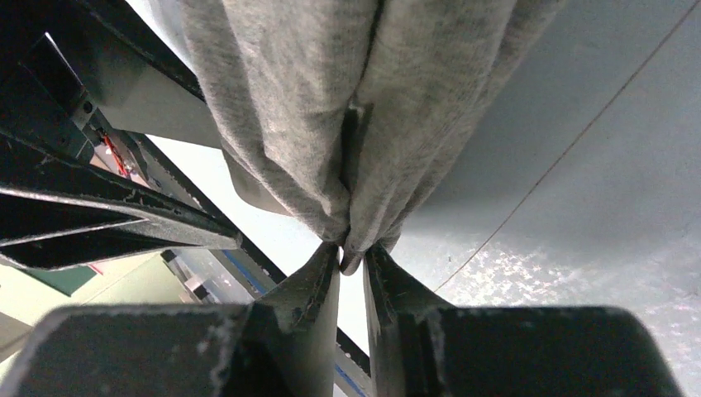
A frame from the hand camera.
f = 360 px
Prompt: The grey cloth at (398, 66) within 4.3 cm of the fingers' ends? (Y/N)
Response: N

